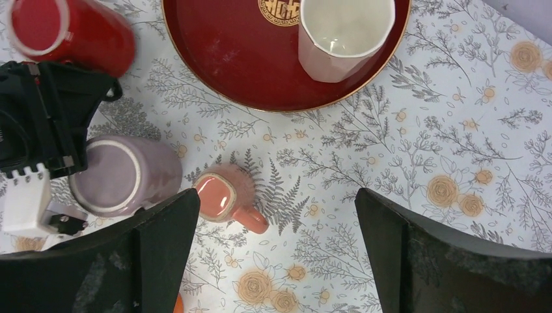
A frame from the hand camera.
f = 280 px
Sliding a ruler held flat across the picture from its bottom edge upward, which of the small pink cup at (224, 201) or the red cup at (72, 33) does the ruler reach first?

the small pink cup

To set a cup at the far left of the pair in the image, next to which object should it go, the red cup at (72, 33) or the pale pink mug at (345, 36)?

the red cup

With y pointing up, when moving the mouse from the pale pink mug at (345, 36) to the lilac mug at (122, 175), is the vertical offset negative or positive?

negative

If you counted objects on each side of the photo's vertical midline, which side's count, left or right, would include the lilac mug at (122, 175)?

left

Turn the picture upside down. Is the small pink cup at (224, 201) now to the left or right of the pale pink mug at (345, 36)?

right

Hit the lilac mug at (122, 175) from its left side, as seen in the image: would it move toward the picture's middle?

yes

